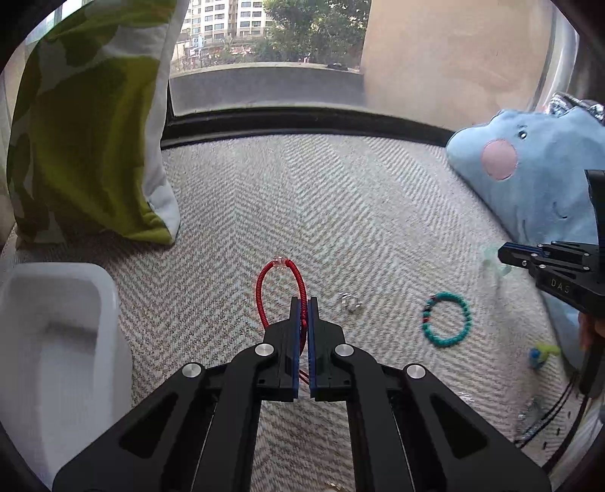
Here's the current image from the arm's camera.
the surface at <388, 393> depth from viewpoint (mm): 63
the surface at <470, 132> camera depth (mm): 311
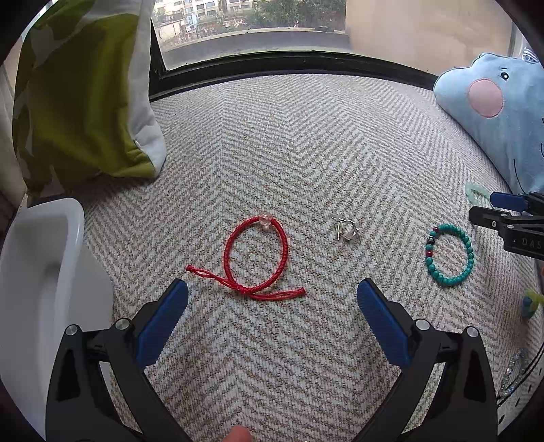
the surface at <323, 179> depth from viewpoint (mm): 172
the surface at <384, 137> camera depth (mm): 201
